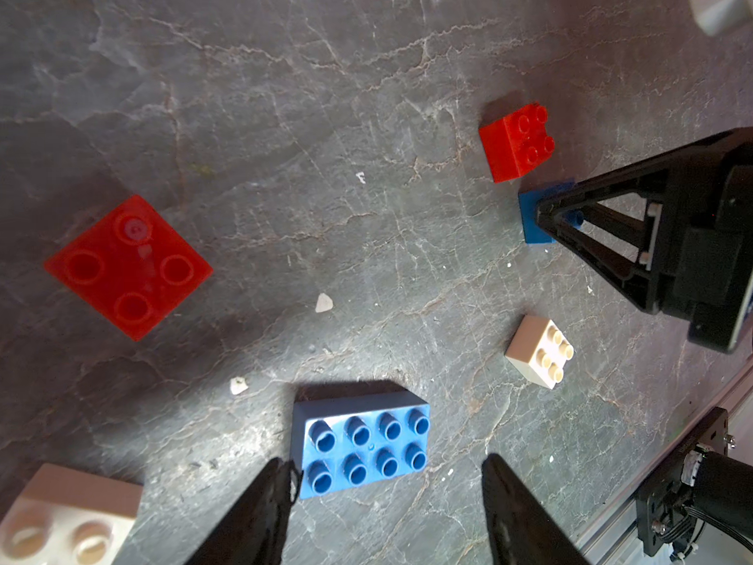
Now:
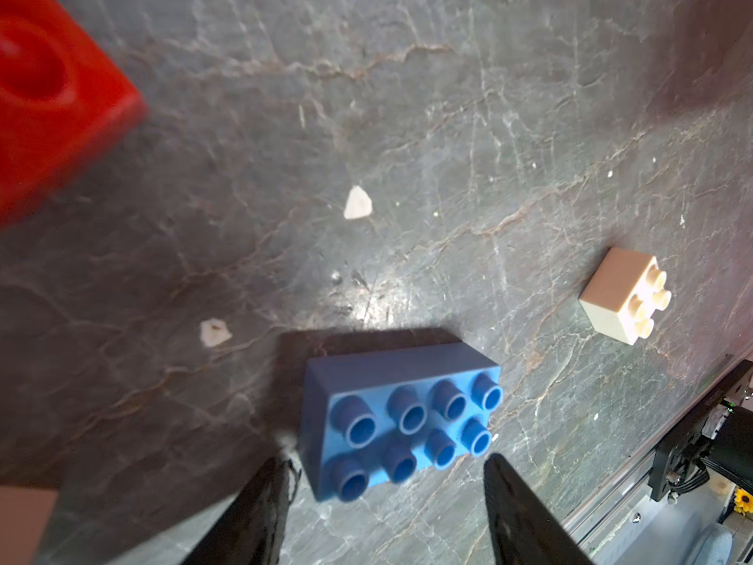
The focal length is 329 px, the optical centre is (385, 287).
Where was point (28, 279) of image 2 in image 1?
[147, 357]
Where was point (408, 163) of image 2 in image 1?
[354, 277]
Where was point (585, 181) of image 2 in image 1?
[488, 272]
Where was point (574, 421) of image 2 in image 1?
[528, 462]
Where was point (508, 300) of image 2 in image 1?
[441, 358]
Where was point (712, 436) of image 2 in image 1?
[691, 483]
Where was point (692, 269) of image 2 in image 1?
[615, 326]
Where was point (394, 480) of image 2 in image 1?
[353, 483]
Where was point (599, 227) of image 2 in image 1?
[509, 302]
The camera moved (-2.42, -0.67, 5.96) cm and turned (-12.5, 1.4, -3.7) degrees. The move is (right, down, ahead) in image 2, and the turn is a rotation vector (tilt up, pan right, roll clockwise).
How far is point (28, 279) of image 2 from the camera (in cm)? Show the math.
In image 1: (147, 357)
Lens distortion: small
With the camera's turn undone = (147, 357) rotated by (12.5, -1.4, 3.7) degrees = (137, 269)
Parallax in x = 137 - 28 = 109 px
Pixels from centre = 137 - 385 = -248 px
Depth = (focal length * move right - pixels from centre * move ahead) / parallax = (329 * (-2.42) - (-248) * 5.96) / 109 = (-796.18 - (-1478.08)) / 109 = 681.9 / 109 = 6.3 cm
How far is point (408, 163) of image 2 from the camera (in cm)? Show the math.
In image 1: (354, 277)
Lens distortion: small, but non-square pixels can throw off triangulation
Depth by eye: about 9.6 cm
